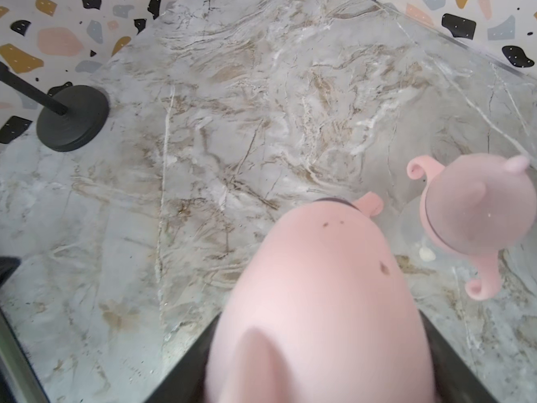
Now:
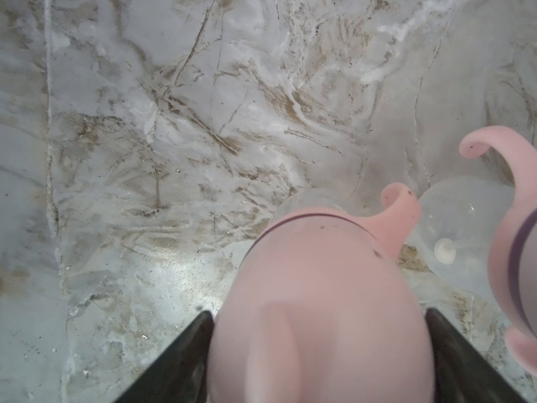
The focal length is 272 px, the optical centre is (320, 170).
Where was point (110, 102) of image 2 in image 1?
[199, 189]
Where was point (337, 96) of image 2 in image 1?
[337, 164]
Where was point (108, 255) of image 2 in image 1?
[193, 290]
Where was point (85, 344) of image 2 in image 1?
[174, 363]
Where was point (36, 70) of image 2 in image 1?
[156, 178]
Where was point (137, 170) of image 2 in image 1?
[214, 229]
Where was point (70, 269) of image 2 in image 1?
[167, 305]
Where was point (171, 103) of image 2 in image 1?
[235, 184]
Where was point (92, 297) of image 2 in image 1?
[181, 324]
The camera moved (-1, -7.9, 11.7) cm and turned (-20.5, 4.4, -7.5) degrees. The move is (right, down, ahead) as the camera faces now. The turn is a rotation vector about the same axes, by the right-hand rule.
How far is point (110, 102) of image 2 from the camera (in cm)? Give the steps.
Same point in image 1: (199, 189)
Lens distortion: small
With the camera's turn undone = (199, 189) rotated by (20.5, -4.4, 7.5) degrees = (171, 69)
Parallax in x = 171 − 110 = 61 px
Pixels from centre = 171 − 320 = -149 px
Depth = (focal length × move right − pixels from centre × move ahead) ÷ parallax = (272 × (-1) − (-149) × 11.7) ÷ 61 = (-272 − (-1743.3)) ÷ 61 = 1471.3 ÷ 61 = 24.1 cm
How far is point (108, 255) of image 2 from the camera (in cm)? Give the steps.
Same point in image 1: (193, 290)
Lens distortion: small, but non-square pixels can throw off triangulation
Depth by eye ≈ 24.2 cm
